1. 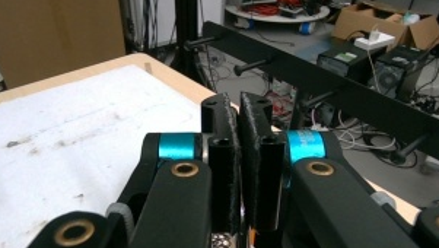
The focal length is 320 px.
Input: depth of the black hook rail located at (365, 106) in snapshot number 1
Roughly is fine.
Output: 0.2 m.
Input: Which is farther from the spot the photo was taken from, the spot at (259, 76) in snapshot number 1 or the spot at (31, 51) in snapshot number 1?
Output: The spot at (259, 76) in snapshot number 1.
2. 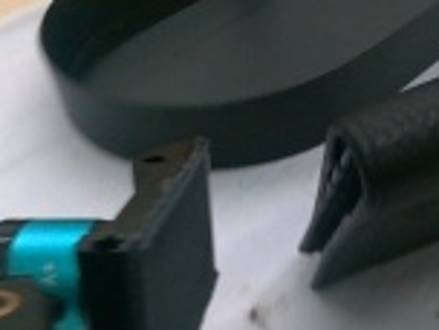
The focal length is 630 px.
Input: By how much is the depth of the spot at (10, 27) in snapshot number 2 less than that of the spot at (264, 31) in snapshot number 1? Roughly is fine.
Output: 2.5 m.
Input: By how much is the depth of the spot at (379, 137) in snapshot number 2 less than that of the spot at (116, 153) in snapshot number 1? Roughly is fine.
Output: 0.3 m.
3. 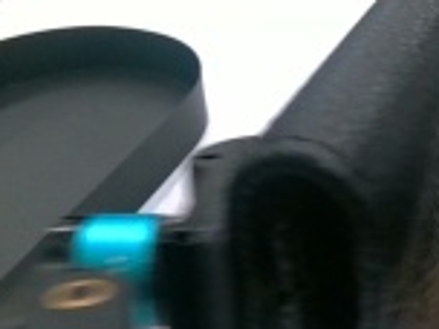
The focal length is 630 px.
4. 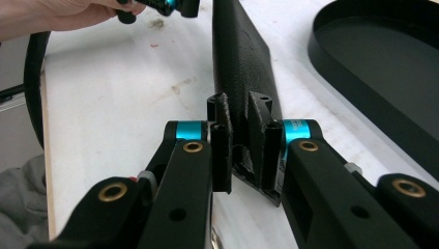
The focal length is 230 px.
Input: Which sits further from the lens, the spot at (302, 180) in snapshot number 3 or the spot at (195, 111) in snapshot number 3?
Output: The spot at (195, 111) in snapshot number 3.
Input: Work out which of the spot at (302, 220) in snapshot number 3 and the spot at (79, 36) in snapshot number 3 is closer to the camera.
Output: The spot at (302, 220) in snapshot number 3.
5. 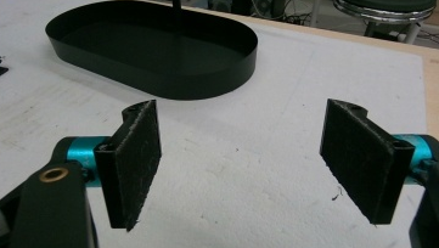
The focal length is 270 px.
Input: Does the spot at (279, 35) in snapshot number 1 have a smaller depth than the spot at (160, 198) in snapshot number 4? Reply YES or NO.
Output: NO.
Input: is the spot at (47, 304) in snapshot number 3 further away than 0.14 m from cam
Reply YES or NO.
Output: NO.
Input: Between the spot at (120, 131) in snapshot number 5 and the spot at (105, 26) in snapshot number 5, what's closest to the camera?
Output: The spot at (120, 131) in snapshot number 5.
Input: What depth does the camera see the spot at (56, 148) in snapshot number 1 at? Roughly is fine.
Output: 0.5 m.
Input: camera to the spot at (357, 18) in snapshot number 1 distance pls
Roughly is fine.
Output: 2.4 m.
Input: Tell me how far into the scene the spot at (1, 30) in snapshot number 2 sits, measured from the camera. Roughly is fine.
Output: 0.4 m.
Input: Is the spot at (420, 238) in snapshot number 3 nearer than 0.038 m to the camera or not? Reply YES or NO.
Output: NO.
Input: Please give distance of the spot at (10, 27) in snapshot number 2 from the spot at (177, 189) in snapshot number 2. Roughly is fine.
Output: 0.3 m.
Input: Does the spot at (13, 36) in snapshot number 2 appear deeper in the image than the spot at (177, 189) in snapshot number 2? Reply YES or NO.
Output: YES.
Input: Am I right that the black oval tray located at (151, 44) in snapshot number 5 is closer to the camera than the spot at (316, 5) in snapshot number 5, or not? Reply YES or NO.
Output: YES.
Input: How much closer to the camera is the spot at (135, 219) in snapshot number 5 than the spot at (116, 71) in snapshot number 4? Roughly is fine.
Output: 0.2 m.
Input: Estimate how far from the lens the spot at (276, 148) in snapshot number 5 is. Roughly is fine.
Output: 0.2 m.
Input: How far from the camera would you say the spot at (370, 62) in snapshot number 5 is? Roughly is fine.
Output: 0.3 m.
